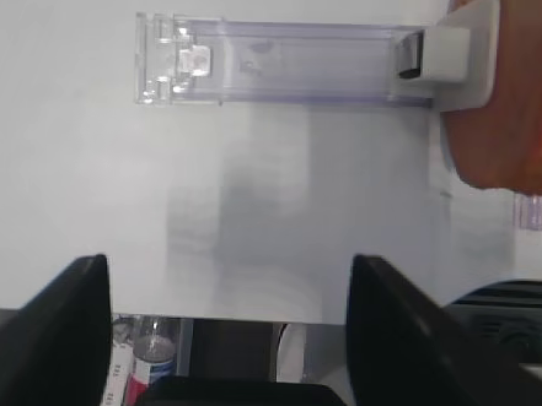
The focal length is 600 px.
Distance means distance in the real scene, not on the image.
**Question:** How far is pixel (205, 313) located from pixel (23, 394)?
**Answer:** ~19.7 cm.

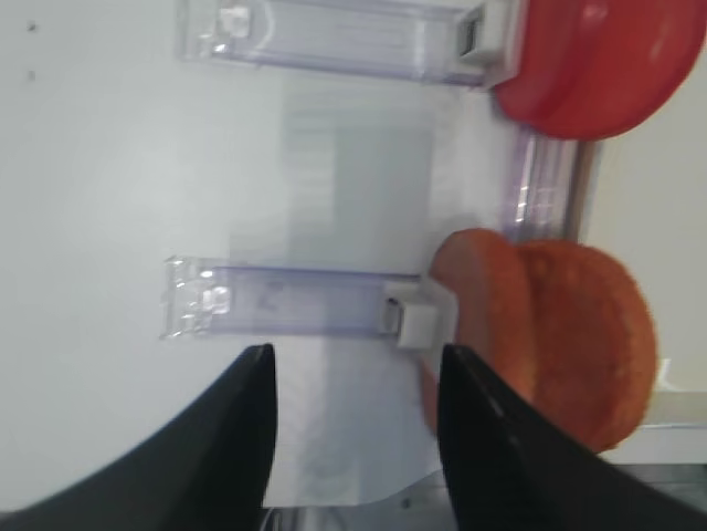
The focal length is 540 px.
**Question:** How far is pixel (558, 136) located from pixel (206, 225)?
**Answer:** ~17.1 cm.

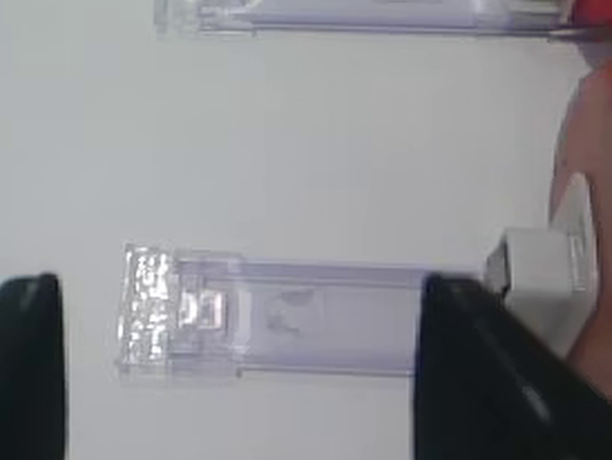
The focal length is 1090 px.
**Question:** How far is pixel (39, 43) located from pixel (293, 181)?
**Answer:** ~10.9 cm.

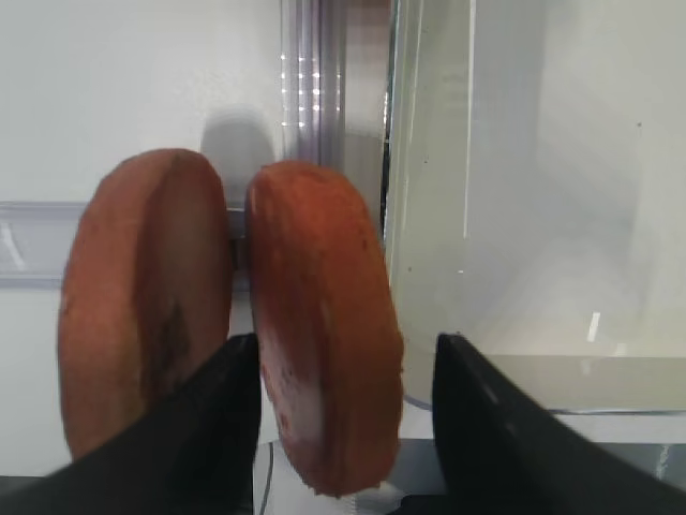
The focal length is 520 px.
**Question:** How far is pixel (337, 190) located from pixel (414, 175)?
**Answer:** ~7.7 cm.

